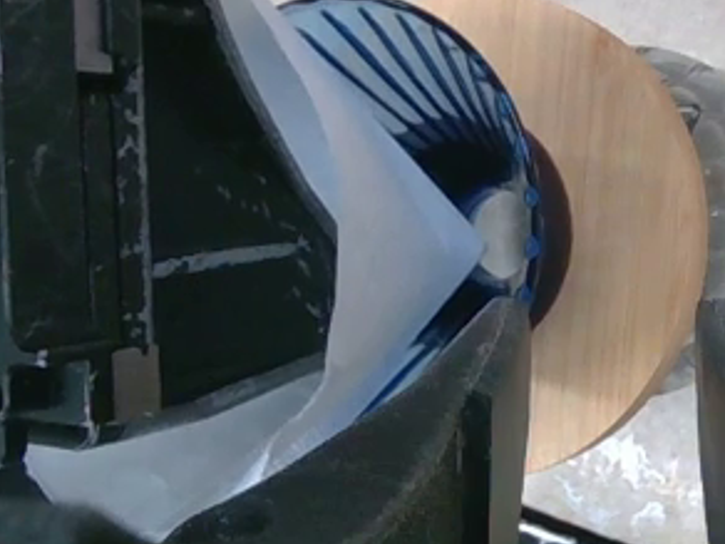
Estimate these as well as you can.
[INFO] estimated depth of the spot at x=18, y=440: 0.149 m
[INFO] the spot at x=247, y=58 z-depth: 0.182 m
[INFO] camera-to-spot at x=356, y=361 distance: 0.193 m
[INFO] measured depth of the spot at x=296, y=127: 0.189 m
